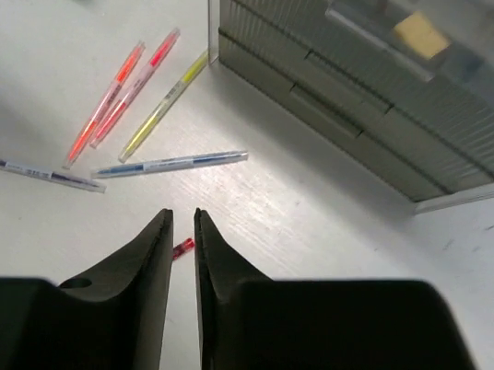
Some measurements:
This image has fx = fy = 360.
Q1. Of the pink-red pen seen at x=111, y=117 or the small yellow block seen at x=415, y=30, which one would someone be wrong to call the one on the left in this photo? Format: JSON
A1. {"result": "the small yellow block"}

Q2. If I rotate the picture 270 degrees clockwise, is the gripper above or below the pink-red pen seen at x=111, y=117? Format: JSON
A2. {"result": "above"}

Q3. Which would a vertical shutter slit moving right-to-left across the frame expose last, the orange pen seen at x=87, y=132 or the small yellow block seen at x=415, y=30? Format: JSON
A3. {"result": "the orange pen"}

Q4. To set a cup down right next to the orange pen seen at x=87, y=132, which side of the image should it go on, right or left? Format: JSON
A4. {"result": "left"}

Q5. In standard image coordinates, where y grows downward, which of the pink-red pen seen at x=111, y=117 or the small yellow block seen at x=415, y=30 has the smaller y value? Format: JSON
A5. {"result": "the small yellow block"}

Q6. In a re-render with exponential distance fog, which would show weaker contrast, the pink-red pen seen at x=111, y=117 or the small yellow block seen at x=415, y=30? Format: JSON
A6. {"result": "the pink-red pen"}

